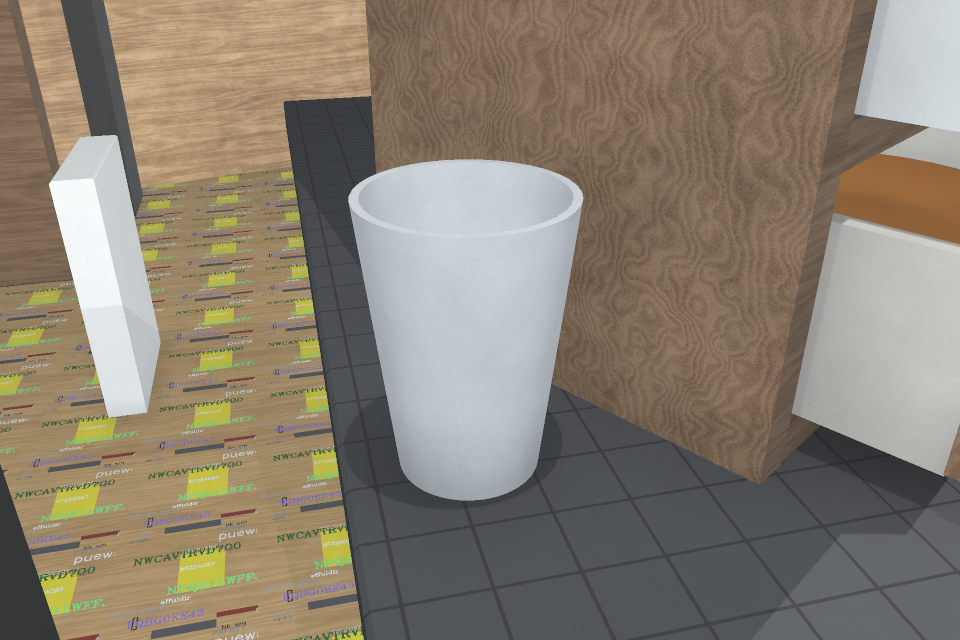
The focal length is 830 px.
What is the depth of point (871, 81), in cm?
24.6
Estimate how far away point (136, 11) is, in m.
2.889
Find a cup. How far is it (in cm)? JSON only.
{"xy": [467, 313], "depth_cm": 24.3}
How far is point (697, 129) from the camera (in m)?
0.263
